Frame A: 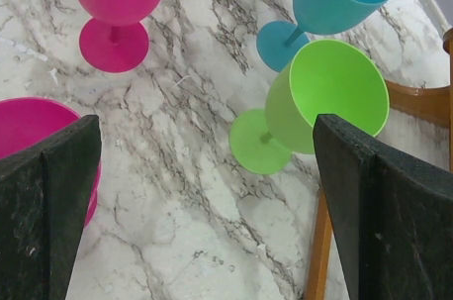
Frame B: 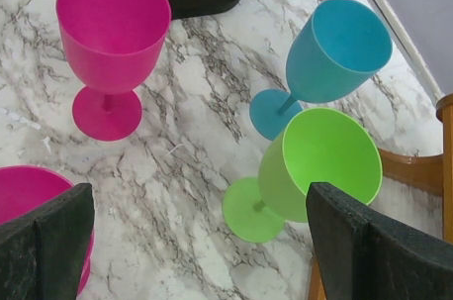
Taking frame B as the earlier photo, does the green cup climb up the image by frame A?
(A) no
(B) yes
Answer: (B) yes
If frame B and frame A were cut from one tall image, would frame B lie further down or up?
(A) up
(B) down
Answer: (A) up
